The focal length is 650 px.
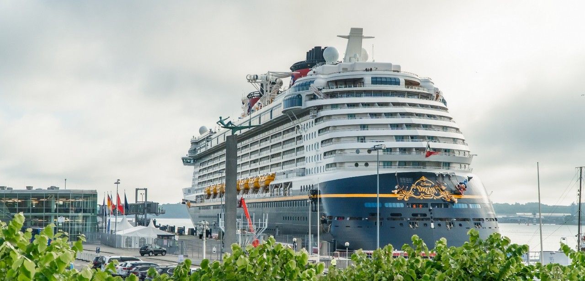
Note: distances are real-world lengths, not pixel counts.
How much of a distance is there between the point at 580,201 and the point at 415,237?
209ft

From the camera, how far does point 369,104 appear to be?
6319cm

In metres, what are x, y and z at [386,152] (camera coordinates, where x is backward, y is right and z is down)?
(-58.25, 8.42, 1.06)

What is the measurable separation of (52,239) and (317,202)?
5049 centimetres

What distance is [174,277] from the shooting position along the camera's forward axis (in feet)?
42.9

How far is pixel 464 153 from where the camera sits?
61156 millimetres

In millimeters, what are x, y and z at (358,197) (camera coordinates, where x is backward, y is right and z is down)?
(-55469, 5650, 4854)

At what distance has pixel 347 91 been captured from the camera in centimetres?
6462

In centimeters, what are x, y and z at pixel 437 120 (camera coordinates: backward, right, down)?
(-6188, 1375, -191)

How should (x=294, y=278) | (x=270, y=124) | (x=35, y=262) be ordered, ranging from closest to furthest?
(x=35, y=262) → (x=294, y=278) → (x=270, y=124)

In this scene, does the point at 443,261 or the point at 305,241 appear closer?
the point at 443,261

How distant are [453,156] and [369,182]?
28.4ft

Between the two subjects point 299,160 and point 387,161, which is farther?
point 299,160

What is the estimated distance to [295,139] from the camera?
234 ft

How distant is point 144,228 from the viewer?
76.8 m

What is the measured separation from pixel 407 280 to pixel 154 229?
65332mm

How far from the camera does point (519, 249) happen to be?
14625mm

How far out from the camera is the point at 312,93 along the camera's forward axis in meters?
67.3

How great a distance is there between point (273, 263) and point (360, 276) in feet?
10.3

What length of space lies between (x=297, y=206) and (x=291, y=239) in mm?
3282

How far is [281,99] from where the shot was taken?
77.8 metres

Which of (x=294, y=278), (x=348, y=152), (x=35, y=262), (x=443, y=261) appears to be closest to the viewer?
(x=35, y=262)

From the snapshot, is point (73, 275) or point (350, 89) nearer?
point (73, 275)
